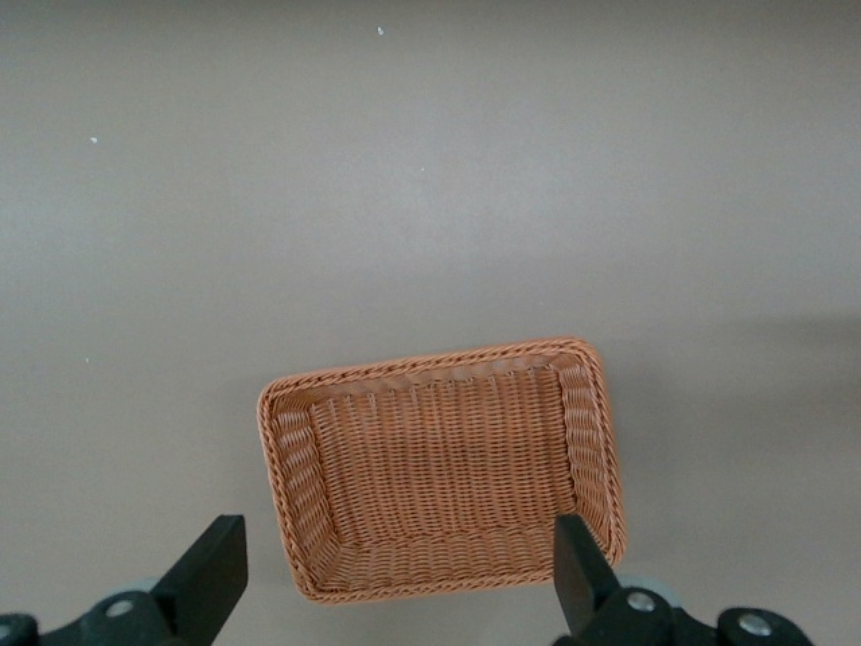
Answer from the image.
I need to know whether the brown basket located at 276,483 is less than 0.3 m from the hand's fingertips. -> no
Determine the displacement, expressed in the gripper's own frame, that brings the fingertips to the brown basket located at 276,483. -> left by 0.150 m, down by 0.125 m, forward by 0.350 m
